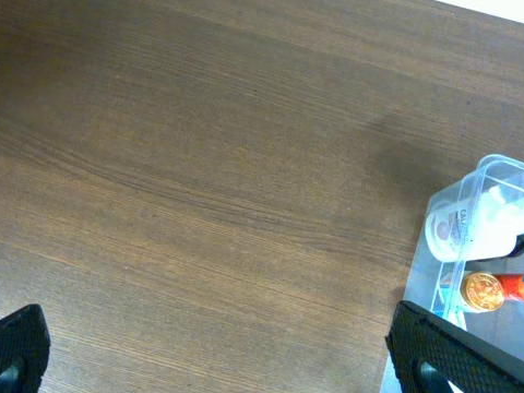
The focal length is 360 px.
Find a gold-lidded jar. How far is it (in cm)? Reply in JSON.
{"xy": [481, 288], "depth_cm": 36.5}
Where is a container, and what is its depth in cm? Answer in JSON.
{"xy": [523, 329], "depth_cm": 40.9}
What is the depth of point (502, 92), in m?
0.50
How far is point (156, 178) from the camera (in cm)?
44.2
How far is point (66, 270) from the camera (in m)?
0.41
